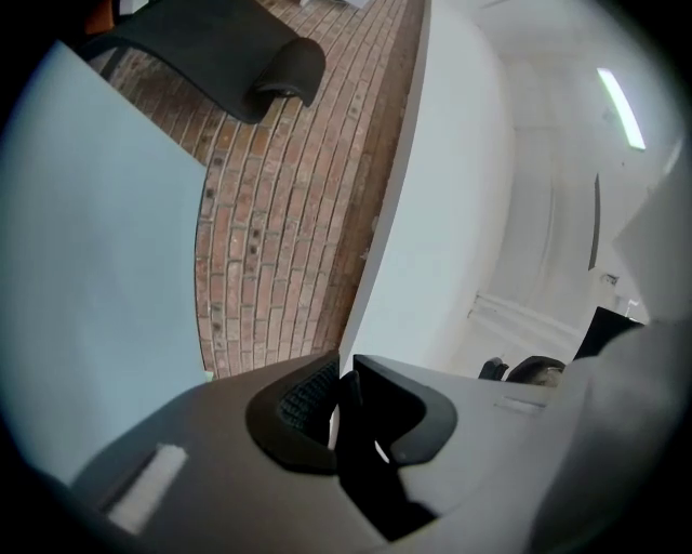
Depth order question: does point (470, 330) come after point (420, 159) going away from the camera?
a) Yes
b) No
a
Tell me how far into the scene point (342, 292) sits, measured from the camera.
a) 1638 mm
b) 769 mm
b
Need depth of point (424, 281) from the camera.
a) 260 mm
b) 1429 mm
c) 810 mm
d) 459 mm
c
